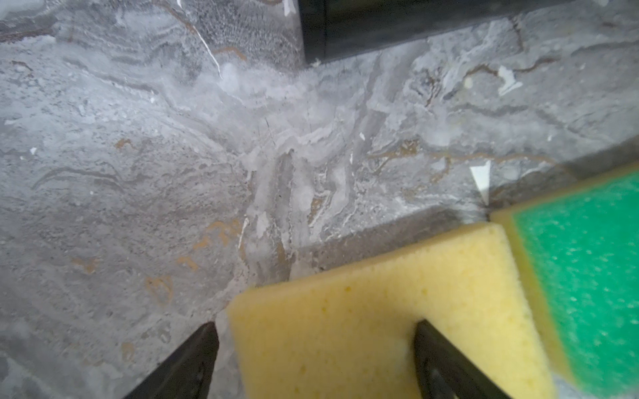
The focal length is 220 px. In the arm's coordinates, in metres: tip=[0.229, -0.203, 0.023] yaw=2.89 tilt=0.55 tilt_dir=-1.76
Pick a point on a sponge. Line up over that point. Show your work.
Sponge: at (322, 331)
Spot straight below the gripper: (314, 330)
Gap right in the picture ~ 0.003 m
Gap up in the picture ~ 0.003 m
Picture right, in the arm's axes = (cos(yaw), sin(yaw)) = (cos(2.89), sin(2.89)) = (-0.969, 0.249)
Picture up, in the arm's axes = (-sin(yaw), cos(yaw)) = (-0.249, -0.969)
Move = gap right * picture right + gap up * picture up = 0.003 * (-0.969, 0.249) + 0.003 * (-0.249, -0.969) = (-0.004, -0.002) m
Target = tip + move = (0.229, -0.203) + (-0.004, -0.002) = (0.225, -0.205) m
Distance to move = sqrt((-0.004)**2 + (-0.002)**2) = 0.004 m
Already lined up (within 0.02 m)? 0.004 < 0.02, so yes
